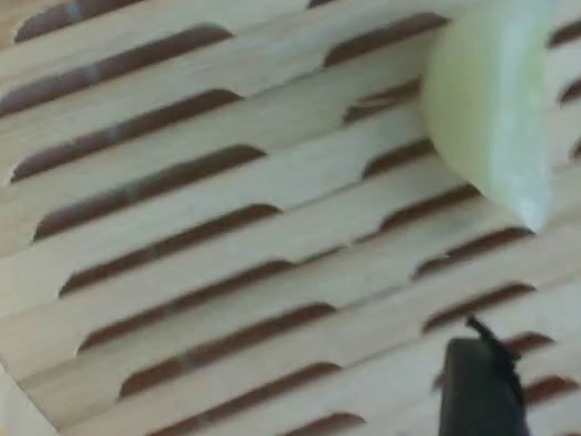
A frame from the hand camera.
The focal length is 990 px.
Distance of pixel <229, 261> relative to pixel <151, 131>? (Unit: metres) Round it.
roughly 0.03 m
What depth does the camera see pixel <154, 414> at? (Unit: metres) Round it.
roughly 0.22 m
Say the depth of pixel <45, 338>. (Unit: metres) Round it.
roughly 0.21 m
